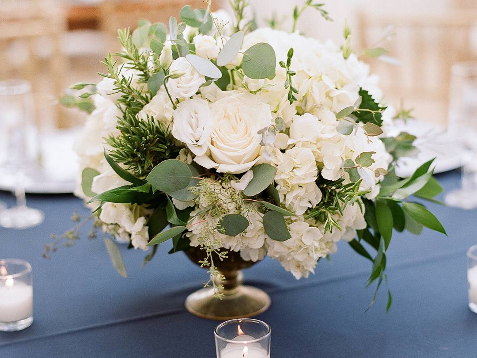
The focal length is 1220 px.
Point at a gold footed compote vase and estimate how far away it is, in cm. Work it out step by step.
Pixel: (231, 291)
Edges: (187, 255), (267, 308)
Size in the image = sqrt((267 - 187)^2 + (308 - 255)^2) = 96 px
Physical size: about 9.8 cm
Distance = focal length * physical size / size in the image = 1220 * 9.8 / 96 = 124.5 cm
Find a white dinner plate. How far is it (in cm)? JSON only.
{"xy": [49, 169], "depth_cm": 161.0}
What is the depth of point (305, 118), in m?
1.115
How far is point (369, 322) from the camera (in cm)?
121.0
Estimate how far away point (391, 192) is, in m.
1.182
